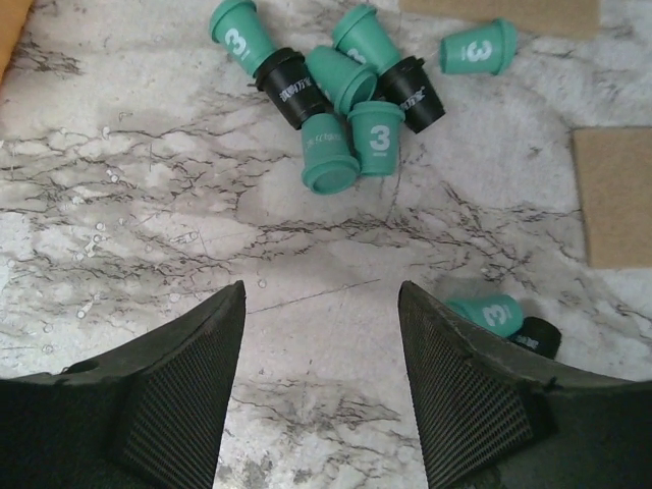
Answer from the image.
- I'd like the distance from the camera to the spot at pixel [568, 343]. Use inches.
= 10.4
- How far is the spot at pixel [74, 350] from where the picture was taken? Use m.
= 0.240
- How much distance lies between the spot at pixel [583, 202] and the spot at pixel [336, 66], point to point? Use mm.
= 192
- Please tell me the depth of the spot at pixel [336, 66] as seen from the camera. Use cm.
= 25.0
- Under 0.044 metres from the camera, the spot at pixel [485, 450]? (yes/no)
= No
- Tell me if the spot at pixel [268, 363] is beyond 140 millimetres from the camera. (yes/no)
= Yes
